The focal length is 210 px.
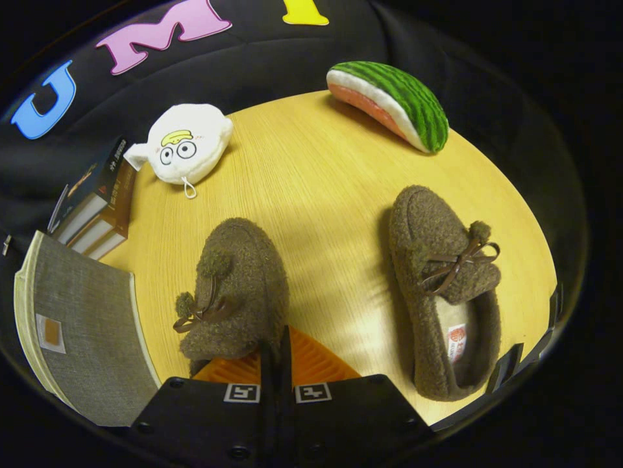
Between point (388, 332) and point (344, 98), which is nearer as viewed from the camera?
point (388, 332)

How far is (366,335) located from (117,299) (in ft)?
1.000

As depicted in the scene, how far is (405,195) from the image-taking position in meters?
0.190

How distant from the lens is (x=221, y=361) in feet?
0.279

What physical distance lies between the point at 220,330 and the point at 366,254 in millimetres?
174

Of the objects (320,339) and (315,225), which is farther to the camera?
(315,225)

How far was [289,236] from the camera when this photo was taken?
9.88 inches

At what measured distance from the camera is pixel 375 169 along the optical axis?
0.289 metres

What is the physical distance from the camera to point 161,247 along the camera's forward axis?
0.263 metres

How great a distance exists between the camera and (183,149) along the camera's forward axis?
0.840 feet

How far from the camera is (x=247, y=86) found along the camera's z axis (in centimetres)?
48.8

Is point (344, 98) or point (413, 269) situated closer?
point (413, 269)

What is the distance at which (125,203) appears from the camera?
300mm

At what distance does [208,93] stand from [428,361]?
78.5 cm

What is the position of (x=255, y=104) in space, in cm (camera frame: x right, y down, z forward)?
(-15.9, -47.9, 54.9)

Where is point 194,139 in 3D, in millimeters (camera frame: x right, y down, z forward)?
(-172, -171, 261)

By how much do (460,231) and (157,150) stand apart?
408mm

